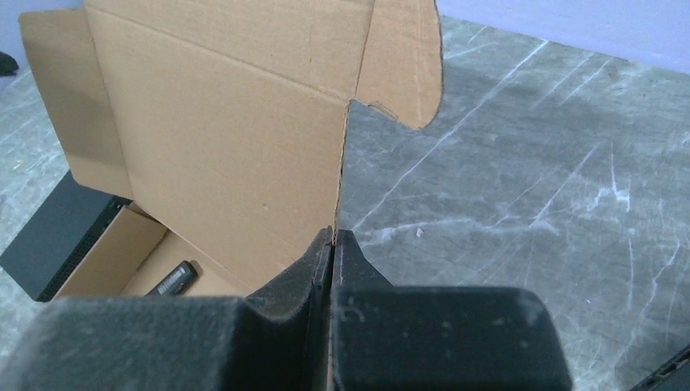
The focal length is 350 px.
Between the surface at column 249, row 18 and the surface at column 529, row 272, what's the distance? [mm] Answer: roughly 281 mm
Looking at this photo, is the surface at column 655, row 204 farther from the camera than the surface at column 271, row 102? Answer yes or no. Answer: yes
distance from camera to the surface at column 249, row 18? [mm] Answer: roughly 167 mm
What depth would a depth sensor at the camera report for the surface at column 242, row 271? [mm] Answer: roughly 272 mm
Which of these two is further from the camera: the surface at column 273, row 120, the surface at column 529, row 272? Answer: the surface at column 529, row 272
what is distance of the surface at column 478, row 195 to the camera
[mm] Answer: roughly 333 mm
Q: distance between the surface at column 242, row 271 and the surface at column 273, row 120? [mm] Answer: roughly 140 mm
